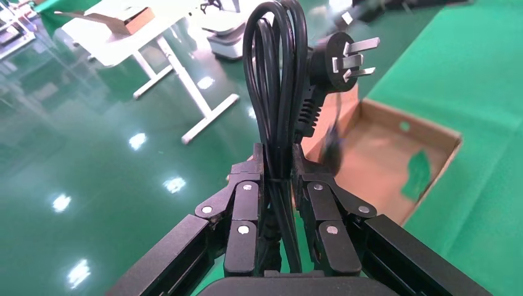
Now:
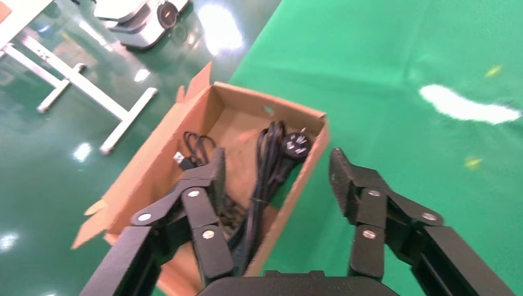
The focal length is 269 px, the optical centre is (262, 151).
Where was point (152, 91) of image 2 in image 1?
[234, 97]
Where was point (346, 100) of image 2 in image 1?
[469, 131]
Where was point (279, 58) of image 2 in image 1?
[406, 90]
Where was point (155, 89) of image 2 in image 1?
[237, 96]
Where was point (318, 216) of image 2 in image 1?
[443, 211]
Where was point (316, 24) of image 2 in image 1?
[440, 68]
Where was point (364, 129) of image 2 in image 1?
[485, 155]
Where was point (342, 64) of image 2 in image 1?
[465, 103]
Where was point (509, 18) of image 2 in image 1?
out of view
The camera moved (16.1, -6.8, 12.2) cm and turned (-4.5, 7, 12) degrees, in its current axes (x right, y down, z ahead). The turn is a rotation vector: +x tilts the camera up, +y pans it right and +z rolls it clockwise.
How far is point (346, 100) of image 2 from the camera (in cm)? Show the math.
Same point in image 1: (469, 131)
Lens distortion: small
With the camera's turn undone = (469, 131) rotated by (4.5, -7, -12) degrees = (414, 75)
Disparity in x = 414 - 346 = 68 px
Pixels from centre = 414 - 262 = 152 px
Depth = (focal length * move right - pixels from centre * move ahead) / disparity = (269 * 16.1 - 152 * 12.2) / 68 = (4330.9 - 1854.4) / 68 = 2476.5 / 68 = 36.4 cm
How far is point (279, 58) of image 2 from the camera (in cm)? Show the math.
Same point in image 1: (406, 90)
Lens distortion: small
With the camera's turn undone = (406, 90) rotated by (4.5, -7, -12) degrees = (352, 47)
Disparity in x = 352 - 279 = 73 px
Pixels from centre = 352 - 262 = 90 px
Depth = (focal length * move right - pixels from centre * move ahead) / disparity = (269 * 16.1 - 90 * 12.2) / 73 = (4330.9 - 1098) / 73 = 3232.9 / 73 = 44.3 cm
